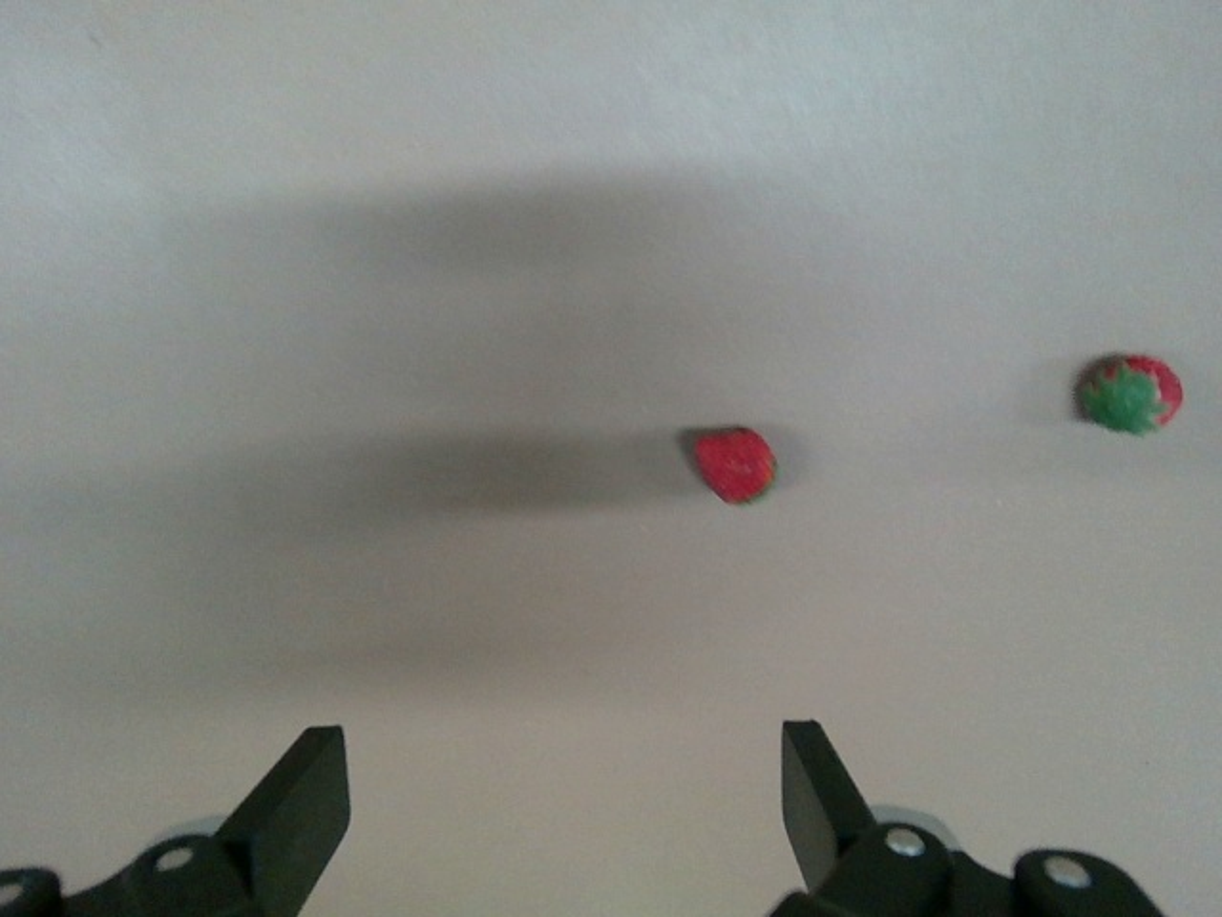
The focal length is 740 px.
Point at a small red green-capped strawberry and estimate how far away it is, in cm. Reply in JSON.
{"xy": [1131, 392], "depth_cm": 29.6}
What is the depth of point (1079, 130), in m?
0.276
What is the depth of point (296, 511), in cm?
36.0
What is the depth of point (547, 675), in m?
0.391
